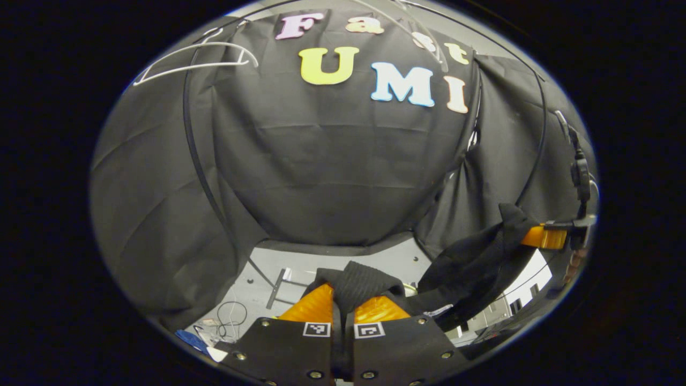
Q1. Looking at this photo, is the spot at x=425, y=75 farther from the camera than the spot at x=484, y=194?
A1. no

Q2. Find how much deeper the spot at x=424, y=230 is than the spot at x=235, y=276 in this image. [metres] Tell me briefly.
A2. Close to 0.431 metres.

Q3. please estimate depth for the spot at x=355, y=139
[metres] Tell me briefly.
A3. About 0.857 metres from the camera.

